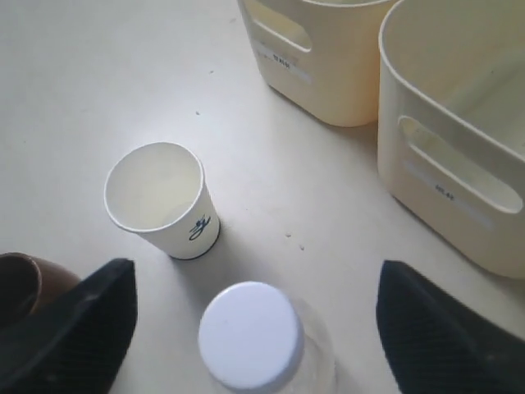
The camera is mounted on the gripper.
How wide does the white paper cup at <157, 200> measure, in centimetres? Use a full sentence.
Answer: The white paper cup at <157, 200> is approximately 9.4 cm in width.
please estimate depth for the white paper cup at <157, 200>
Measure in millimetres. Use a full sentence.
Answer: Measured from the camera, the white paper cup at <157, 200> is 351 mm away.
